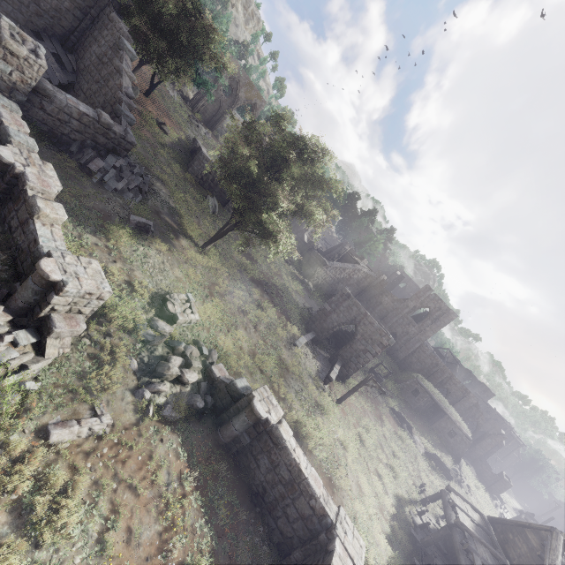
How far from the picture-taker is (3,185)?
8.56 m

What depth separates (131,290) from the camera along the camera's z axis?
11.3 meters

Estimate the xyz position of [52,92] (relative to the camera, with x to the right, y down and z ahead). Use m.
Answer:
(-9.63, -7.97, 11.83)

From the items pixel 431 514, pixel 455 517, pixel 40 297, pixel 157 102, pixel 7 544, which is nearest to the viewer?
pixel 7 544

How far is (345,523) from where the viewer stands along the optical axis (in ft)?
30.0

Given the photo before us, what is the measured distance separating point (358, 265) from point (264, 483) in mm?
34794

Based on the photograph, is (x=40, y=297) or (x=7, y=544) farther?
(x=40, y=297)

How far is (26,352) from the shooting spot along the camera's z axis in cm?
677

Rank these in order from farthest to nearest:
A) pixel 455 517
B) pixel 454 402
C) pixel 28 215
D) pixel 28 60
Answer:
pixel 454 402, pixel 455 517, pixel 28 60, pixel 28 215

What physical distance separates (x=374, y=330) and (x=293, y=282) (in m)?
12.4

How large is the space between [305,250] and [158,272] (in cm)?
3022

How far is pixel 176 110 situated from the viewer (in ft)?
112

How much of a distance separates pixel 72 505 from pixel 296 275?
30.7 meters

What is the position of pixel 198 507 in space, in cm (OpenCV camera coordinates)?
(-239, 637, 802)

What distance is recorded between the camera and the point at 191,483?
8281 millimetres

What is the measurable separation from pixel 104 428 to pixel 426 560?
18.4 m

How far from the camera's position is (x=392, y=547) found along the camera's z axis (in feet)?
47.8

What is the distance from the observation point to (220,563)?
24.7 ft

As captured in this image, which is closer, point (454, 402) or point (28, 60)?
point (28, 60)

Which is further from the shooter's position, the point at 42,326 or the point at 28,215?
the point at 28,215

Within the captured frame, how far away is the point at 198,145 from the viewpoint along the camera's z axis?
95.4 feet

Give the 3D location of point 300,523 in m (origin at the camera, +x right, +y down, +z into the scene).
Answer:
(0.58, 7.78, 9.10)

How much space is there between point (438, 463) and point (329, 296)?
74.1 feet
